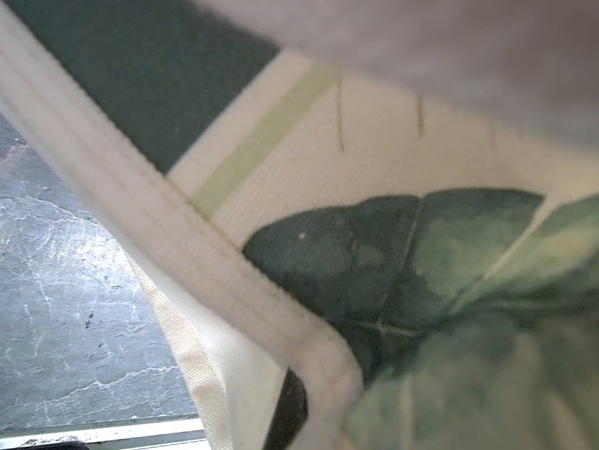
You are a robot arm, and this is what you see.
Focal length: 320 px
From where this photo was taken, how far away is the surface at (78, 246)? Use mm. 186 mm
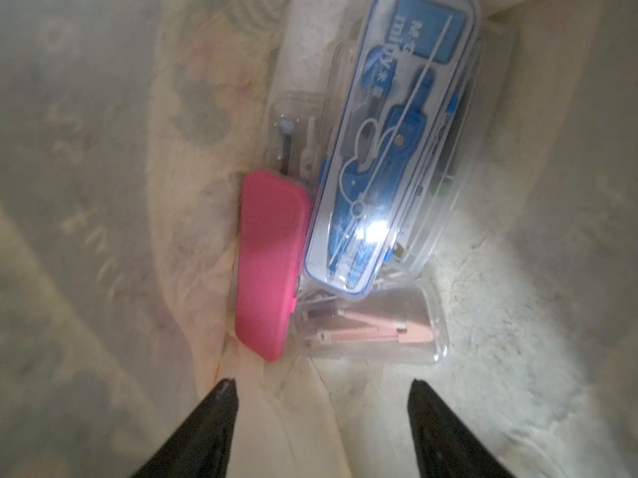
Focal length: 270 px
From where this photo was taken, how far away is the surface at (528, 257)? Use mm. 118 mm
